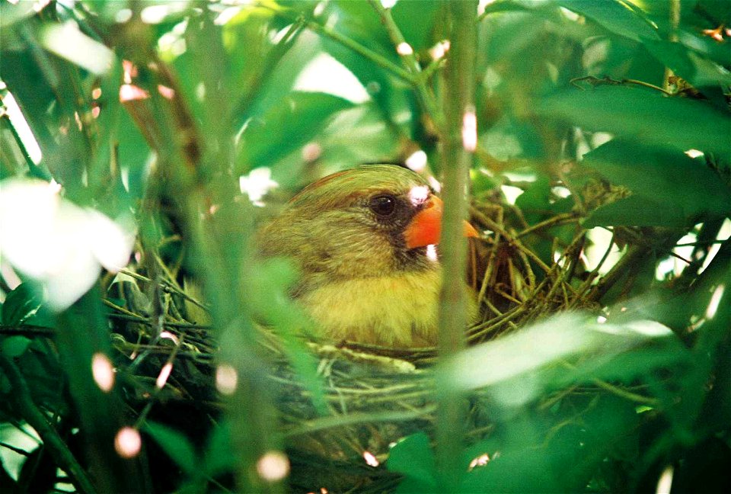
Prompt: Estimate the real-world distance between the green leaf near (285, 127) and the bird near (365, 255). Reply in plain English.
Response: That's roughly 5.5 cm.

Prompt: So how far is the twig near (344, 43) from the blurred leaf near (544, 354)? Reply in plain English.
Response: Just about 15.1 cm.

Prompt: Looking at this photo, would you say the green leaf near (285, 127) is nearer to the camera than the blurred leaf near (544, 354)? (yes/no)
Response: No.

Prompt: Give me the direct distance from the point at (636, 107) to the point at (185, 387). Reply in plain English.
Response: Looks like 15.7 cm.

